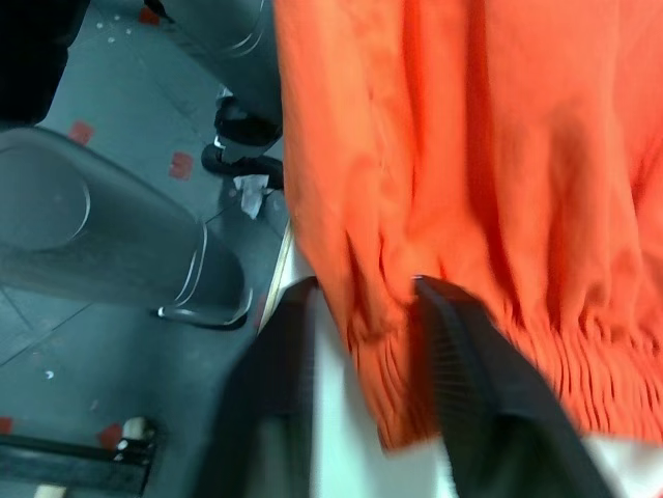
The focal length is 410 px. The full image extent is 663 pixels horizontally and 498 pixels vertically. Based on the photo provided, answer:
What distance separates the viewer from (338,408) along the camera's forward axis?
0.335ft

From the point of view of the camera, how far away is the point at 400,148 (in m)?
0.107

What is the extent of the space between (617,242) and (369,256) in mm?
63

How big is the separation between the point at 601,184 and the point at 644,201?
2.3 centimetres

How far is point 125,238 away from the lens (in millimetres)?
235

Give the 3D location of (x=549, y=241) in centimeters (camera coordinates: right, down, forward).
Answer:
(5.6, -0.2, 10.3)

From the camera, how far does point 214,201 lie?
84.1 cm

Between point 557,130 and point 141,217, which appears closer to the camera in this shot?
point 557,130

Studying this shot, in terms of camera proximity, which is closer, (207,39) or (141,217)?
(141,217)

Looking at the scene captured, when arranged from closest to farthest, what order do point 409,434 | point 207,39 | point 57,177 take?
point 409,434
point 57,177
point 207,39

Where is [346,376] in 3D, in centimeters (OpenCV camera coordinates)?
(0.5, 3.2, 10.3)

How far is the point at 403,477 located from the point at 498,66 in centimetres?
10.4

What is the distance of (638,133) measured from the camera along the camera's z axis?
0.107 m

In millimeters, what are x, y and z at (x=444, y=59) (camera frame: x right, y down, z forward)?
(31, -49, 106)

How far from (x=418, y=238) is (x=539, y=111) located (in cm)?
4.2

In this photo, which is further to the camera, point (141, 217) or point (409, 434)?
point (141, 217)

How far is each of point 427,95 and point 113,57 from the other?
0.974 metres

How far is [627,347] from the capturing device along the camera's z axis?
10.1 centimetres

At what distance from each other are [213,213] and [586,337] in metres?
0.800

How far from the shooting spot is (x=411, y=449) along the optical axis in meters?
0.097

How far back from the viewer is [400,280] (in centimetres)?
9.7

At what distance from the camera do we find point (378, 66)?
0.109 m

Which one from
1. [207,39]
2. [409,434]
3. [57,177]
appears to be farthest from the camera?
[207,39]
